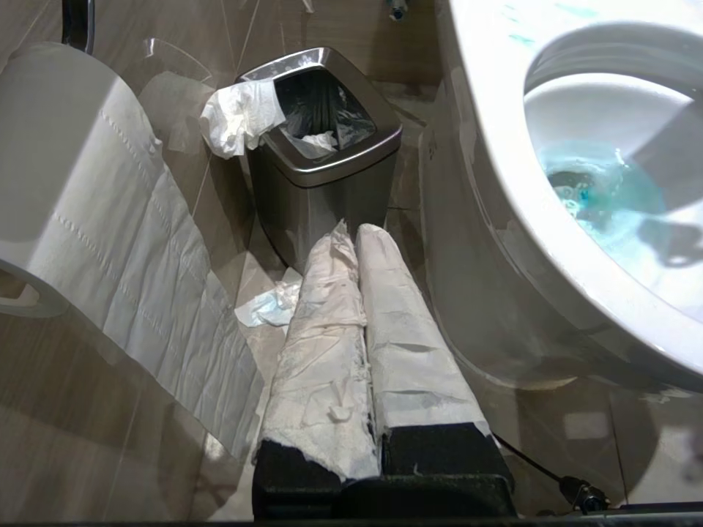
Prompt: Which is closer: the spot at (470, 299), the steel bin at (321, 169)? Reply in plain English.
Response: Looks like the steel bin at (321, 169).

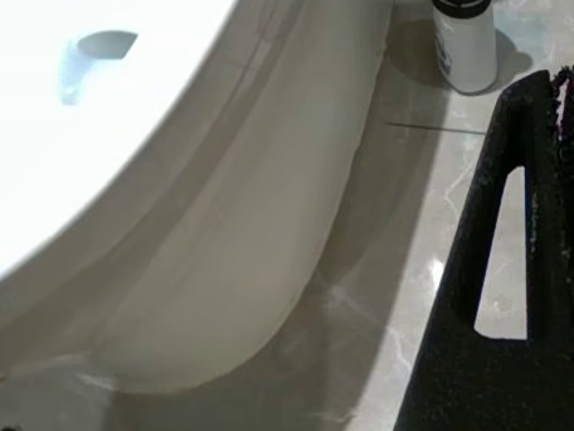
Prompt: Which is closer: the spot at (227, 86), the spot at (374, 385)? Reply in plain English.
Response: Looks like the spot at (227, 86).

